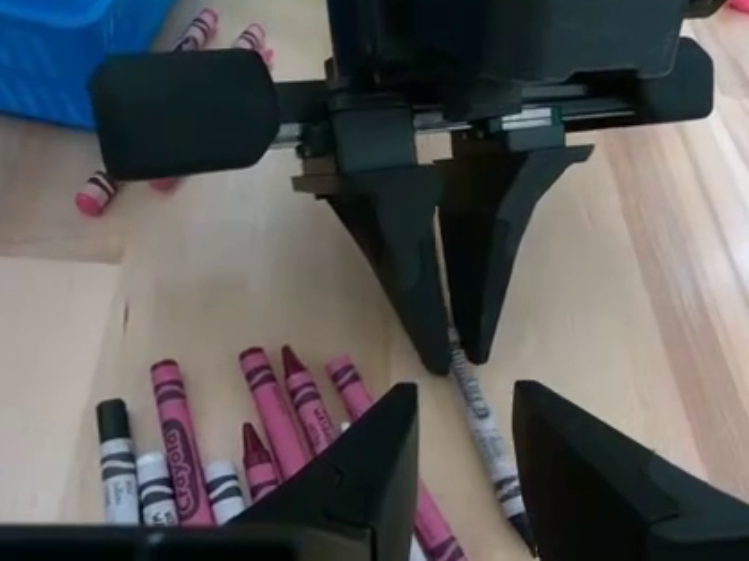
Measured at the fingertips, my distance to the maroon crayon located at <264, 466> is 8.4cm.
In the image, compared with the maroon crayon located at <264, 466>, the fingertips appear higher.
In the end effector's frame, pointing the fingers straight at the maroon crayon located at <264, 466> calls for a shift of 5.5cm to the left and 4.7cm down.
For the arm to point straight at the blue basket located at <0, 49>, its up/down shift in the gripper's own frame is 6.7cm up.
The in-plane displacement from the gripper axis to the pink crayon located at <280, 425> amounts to 5.2cm to the left and 4.0cm down.
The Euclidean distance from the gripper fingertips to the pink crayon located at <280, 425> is 8.5cm.
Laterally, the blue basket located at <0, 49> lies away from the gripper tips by 14.8cm to the left.
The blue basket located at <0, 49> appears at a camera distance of 18.9cm.
